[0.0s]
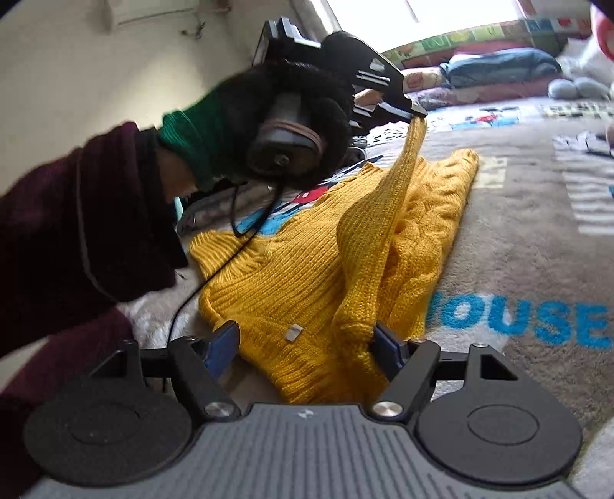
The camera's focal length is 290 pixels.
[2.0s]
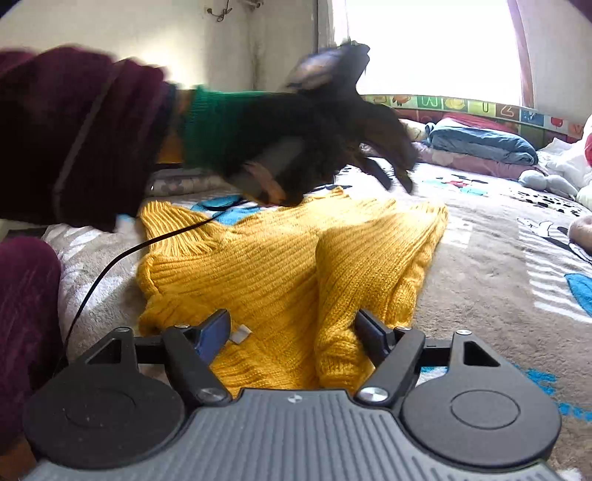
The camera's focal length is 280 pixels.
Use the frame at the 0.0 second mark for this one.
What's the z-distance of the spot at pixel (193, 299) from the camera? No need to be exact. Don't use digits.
thirty-four centimetres
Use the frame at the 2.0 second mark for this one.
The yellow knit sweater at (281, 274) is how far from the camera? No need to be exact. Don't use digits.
twenty-three centimetres
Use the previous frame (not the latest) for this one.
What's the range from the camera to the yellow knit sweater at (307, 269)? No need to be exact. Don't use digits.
twenty-six centimetres
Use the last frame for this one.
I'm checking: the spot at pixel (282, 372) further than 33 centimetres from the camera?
no
